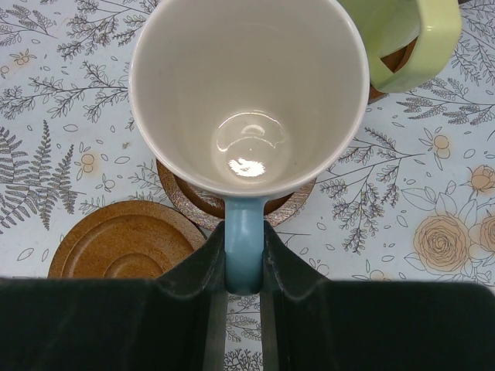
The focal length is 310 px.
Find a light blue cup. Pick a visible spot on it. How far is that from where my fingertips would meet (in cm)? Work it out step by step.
Where the fingertips would meet: at (244, 228), depth ≈ 14.9 cm
Light blue cup: at (250, 89), depth ≈ 15.9 cm
Forward = object depth − fingertip depth = 15.9 − 14.9 = 1.0 cm
Right of the fingertips ≈ 0.3 cm
Down from the fingertips ≈ -7.1 cm
Straight-line distance = √(forward² + right² + down²) = √(1.0² + 0.3² + (-7.1)²) = 7.2 cm
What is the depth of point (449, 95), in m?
0.22
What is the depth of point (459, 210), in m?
0.21
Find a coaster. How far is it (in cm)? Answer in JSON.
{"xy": [129, 239], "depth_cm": 19.7}
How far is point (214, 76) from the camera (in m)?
0.14
